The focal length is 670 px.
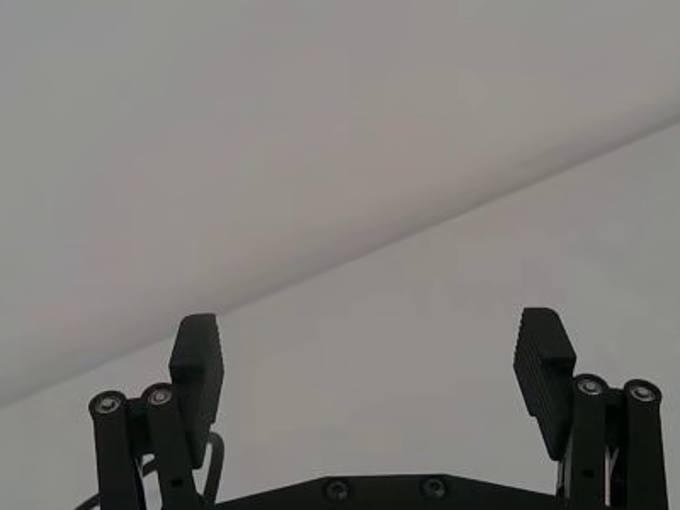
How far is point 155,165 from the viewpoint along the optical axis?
0.41 m

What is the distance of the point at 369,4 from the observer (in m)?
0.45

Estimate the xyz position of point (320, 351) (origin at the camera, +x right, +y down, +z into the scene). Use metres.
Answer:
(-0.013, 0.067, 0.464)

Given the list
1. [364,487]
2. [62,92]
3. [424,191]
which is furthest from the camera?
[424,191]

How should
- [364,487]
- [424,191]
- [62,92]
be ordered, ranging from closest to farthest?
[364,487], [62,92], [424,191]

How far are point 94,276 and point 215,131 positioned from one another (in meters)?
0.12

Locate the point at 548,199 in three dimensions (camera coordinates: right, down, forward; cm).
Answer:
(16.7, -4.4, 53.6)

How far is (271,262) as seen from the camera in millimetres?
464

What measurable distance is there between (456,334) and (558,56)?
0.24m

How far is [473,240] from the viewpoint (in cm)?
51.4

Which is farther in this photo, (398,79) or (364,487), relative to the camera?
(398,79)

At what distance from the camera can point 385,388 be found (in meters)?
0.42

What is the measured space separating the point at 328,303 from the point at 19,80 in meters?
0.25

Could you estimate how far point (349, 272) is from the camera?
51.2 centimetres

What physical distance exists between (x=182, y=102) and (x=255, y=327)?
6.51 inches

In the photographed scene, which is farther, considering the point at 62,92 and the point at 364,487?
the point at 62,92

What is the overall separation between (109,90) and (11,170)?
71mm

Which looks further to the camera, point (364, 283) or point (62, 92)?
point (364, 283)

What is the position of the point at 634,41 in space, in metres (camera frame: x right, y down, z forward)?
(0.242, -0.175, 0.553)

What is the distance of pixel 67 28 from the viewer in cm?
37.0

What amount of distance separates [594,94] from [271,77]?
281 millimetres

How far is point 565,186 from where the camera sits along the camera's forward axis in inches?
21.67

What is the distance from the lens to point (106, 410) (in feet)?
0.47
